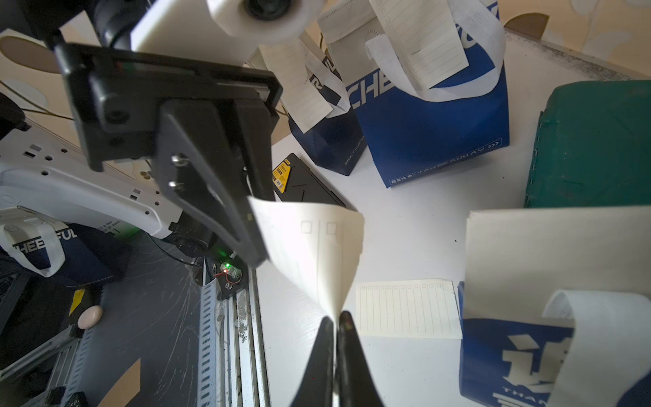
1. Which object lies further away from the lens, the spot at pixel (367, 349) or the spot at pixel (350, 260)?
spot at pixel (367, 349)
2. Camera distance of the spot at pixel (594, 32)? Measure in cm.
38.5
3. Which of these two is further from the camera: the spot at pixel (194, 213), the spot at pixel (211, 261)?
spot at pixel (211, 261)
4. Report the depth value at the spot at pixel (199, 333). Measure in cm.
44.1
5. Depth to the spot at pixel (160, 376), please. Measure in cm.
42.8
6. If you stretched a string from the spot at pixel (194, 213) straight to the spot at pixel (367, 349), how long would it be? Measure in cm.
28.8
7. Not the pixel distance, the real one: how far is the spot at pixel (350, 260) from the spot at pixel (199, 333)? Measure in cm.
47.4
